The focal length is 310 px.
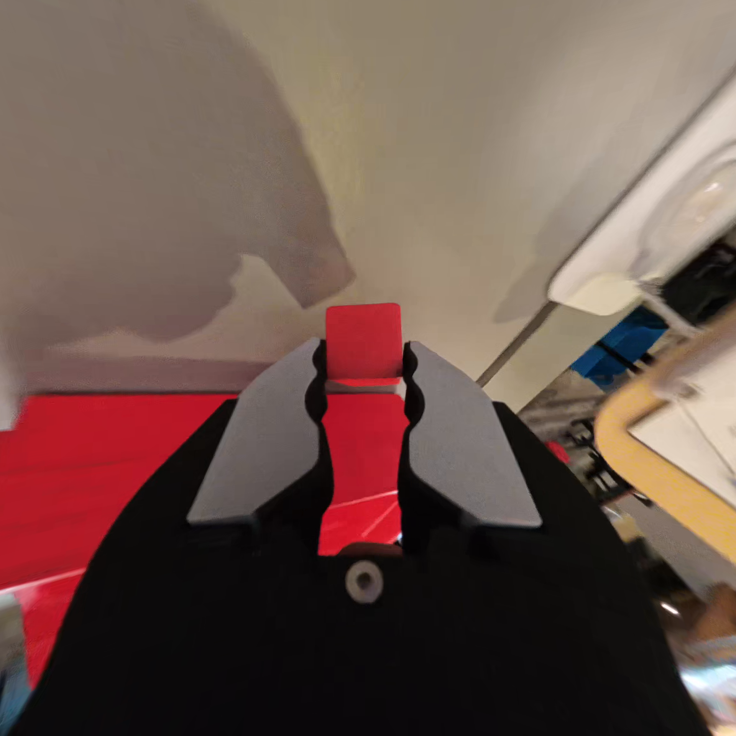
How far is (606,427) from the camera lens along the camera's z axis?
23.0 centimetres

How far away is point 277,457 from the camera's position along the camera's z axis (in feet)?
0.24

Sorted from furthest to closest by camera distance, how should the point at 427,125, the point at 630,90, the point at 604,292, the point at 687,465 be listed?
1. the point at 604,292
2. the point at 687,465
3. the point at 630,90
4. the point at 427,125

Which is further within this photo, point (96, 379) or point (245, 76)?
point (96, 379)

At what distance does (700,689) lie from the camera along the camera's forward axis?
3540 millimetres

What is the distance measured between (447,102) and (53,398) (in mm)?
255

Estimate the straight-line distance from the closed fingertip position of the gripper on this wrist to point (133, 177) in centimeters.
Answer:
11.5

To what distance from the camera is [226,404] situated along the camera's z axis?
91 mm

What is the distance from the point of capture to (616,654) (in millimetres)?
44

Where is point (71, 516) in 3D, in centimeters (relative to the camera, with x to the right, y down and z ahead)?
(-12.8, 6.4, 13.3)

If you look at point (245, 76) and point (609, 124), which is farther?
point (609, 124)

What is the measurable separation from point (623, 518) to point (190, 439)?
14.900 feet

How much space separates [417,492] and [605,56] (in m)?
0.23

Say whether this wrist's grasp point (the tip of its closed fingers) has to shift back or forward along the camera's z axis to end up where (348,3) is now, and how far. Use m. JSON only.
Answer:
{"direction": "back", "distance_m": 0.036}

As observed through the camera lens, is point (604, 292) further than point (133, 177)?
Yes

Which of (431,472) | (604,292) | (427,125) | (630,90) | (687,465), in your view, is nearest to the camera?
(431,472)

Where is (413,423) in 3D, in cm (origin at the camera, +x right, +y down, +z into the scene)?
(1.5, 1.9, 10.4)

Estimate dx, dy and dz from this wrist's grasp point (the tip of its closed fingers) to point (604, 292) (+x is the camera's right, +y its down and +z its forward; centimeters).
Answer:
(24.8, -6.9, 17.9)

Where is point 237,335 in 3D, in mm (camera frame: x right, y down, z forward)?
(-83, -20, 195)

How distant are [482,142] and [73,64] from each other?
16.7 cm

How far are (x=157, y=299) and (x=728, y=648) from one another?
6279 millimetres

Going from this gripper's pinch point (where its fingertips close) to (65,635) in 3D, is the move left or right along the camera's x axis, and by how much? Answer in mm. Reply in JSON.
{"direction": "left", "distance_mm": 45}

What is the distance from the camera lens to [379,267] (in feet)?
0.65

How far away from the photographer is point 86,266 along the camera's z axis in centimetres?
13.7

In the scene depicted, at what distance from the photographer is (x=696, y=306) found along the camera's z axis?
1.07 m

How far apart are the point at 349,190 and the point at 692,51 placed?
0.20 metres

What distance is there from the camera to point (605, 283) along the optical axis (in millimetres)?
309
